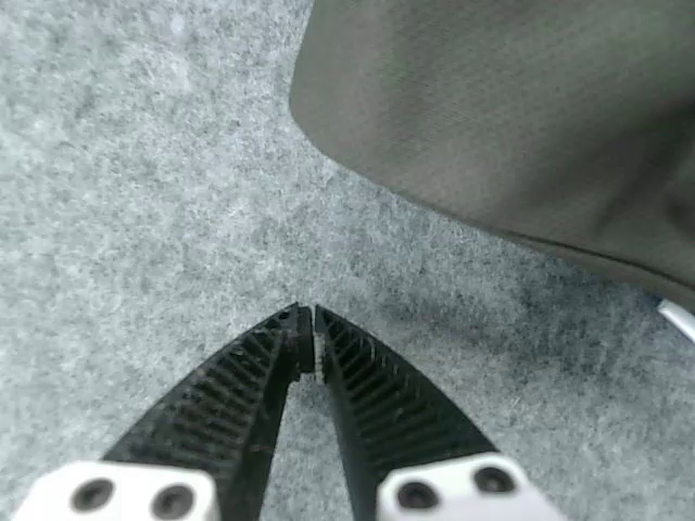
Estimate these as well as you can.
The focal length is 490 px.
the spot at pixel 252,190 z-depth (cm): 13.7
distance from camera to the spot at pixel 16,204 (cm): 13.0
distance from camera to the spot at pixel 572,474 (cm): 14.4
